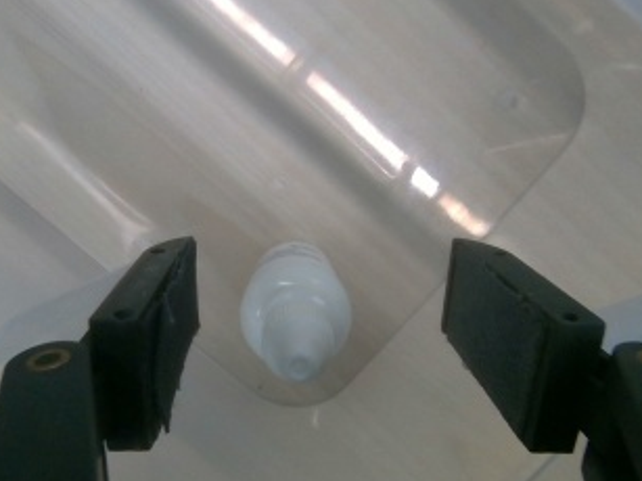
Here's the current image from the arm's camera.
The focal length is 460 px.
Query: Could you estimate how far point column 274, row 377 is from the camera?
Result: Roughly 18.4 cm from the viewpoint.
Query: How far into the scene is point column 375, row 413, counting from the camera?
Result: 19.0 cm from the camera.
Query: Using depth, how far is point column 362, row 19 from point column 86, row 295?
Result: It comes to 15.0 cm.
Query: Distance of point column 172, row 235 from the lens?
Result: Somewhere near 17.2 cm.
